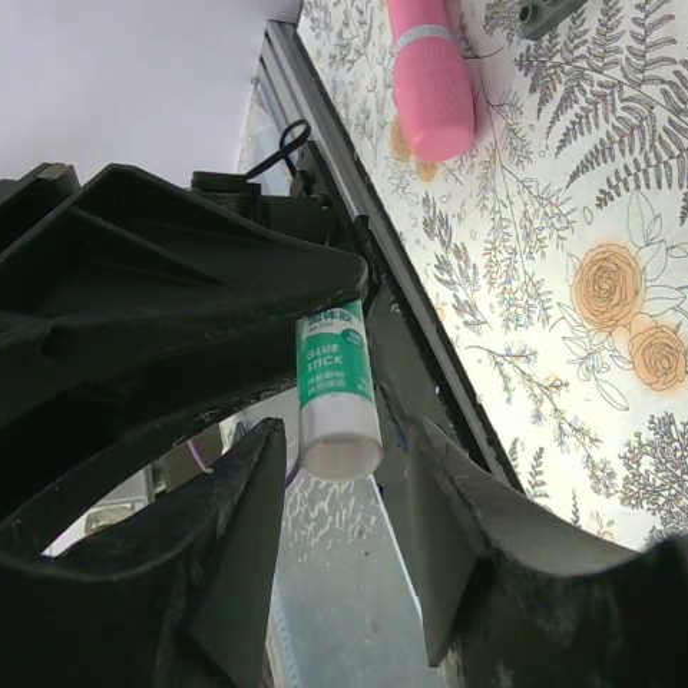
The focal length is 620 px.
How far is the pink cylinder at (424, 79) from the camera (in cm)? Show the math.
Real size ~ 4.2 cm
Opposite edges: (394, 83), (468, 75)
Size in pixels = sqrt((468 - 394)**2 + (83 - 75)**2) = 74 px
Depth = focal length * real size / size in pixels = 620 * 4.2 / 74 = 35.2 cm
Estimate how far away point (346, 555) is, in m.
0.563
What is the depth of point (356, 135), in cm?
50.8
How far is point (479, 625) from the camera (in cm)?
6.5
